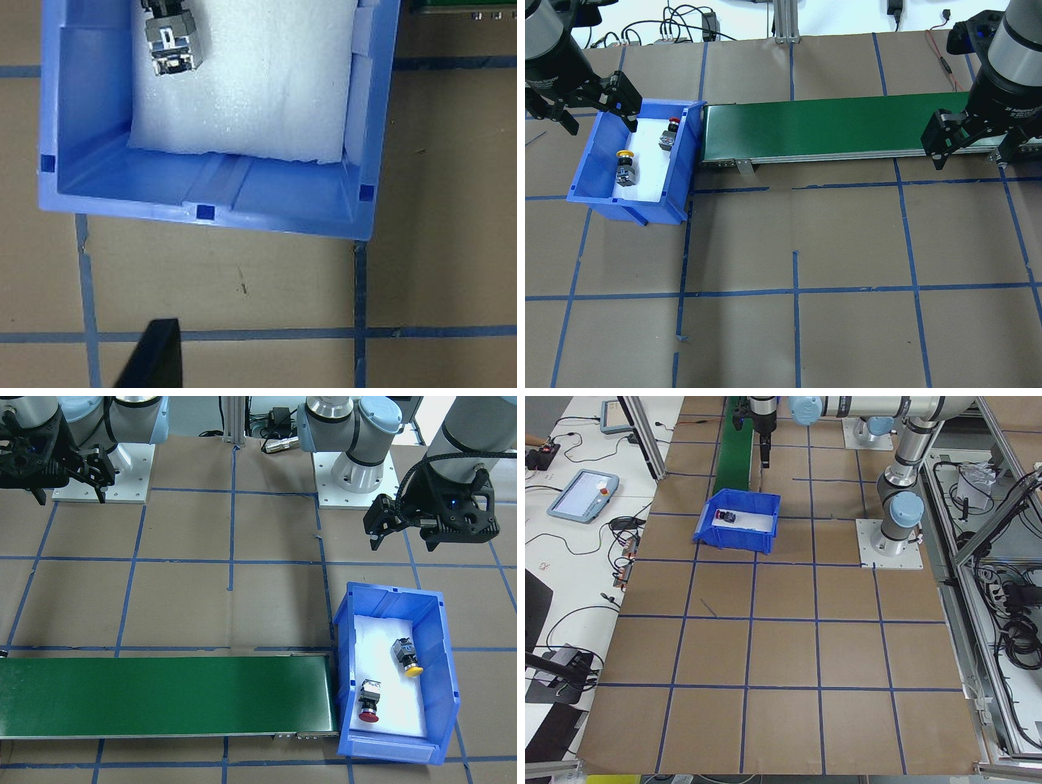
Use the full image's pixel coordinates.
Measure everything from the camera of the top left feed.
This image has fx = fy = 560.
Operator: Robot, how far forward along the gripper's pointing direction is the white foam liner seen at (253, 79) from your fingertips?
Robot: 27.7 cm
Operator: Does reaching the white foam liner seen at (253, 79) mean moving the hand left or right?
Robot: left
